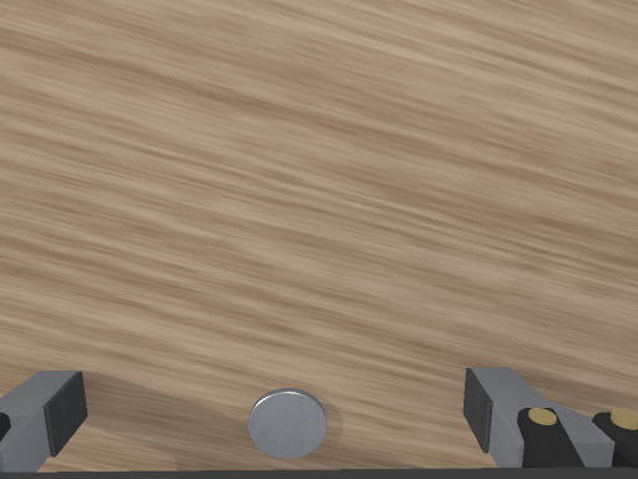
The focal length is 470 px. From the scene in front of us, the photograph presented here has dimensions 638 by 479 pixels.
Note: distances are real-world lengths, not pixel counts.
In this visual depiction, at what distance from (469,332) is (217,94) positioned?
3.01 inches

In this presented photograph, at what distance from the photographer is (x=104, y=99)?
9.2 centimetres

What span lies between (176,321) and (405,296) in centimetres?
5.2

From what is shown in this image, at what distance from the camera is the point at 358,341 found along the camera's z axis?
0.11 meters

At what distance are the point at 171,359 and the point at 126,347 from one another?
1.0cm

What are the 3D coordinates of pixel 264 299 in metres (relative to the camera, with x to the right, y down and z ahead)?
(-0.012, 0.014, 0.105)

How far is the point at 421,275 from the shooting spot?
0.10 metres

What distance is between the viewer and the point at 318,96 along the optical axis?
93mm

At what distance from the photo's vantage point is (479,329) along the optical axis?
109 mm

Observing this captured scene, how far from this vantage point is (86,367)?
0.11 metres

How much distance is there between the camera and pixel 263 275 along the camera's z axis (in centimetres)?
10.4

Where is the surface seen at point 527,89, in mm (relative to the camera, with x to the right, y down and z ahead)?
(42, -30, 94)

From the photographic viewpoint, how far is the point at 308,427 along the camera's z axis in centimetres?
11.3

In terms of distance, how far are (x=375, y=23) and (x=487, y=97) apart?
0.088 ft

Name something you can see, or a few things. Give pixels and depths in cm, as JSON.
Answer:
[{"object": "coin", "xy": [287, 423], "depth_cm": 11.2}]
